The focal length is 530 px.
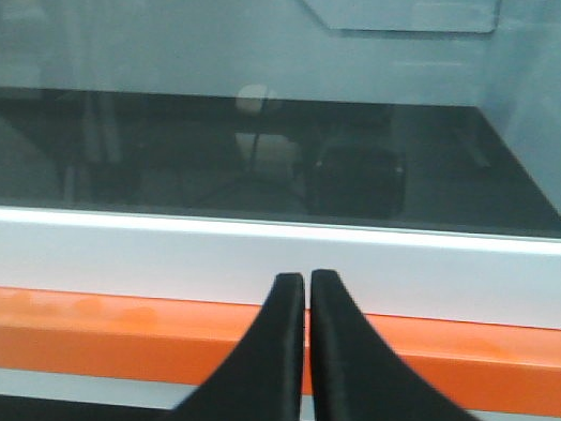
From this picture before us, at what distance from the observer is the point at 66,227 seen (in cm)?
22.8

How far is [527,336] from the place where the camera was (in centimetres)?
21.5

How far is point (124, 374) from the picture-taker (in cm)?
23.0

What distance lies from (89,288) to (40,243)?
28mm

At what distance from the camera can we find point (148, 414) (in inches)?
10.45

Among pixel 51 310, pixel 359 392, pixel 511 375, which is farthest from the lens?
pixel 51 310

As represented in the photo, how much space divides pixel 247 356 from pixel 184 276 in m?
0.150

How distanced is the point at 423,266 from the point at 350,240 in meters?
0.032

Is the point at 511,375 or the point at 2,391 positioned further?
the point at 2,391

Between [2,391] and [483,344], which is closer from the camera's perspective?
[483,344]

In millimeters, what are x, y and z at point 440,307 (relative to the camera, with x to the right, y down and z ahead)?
(67, 40, 221)

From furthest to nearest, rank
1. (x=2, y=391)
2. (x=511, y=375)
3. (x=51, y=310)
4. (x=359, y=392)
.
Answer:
(x=2, y=391)
(x=51, y=310)
(x=511, y=375)
(x=359, y=392)

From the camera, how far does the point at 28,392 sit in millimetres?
258

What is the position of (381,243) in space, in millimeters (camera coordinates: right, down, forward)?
(41, 13, 213)

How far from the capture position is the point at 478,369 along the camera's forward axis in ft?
0.669

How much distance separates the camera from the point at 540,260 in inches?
8.17

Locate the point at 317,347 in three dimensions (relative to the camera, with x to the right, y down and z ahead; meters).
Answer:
(0.007, 0.024, 0.097)

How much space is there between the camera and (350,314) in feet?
0.318

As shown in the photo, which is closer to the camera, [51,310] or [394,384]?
[394,384]

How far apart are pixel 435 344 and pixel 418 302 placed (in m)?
0.018

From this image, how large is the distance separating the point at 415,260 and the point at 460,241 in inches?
0.76

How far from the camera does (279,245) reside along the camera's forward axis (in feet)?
0.705
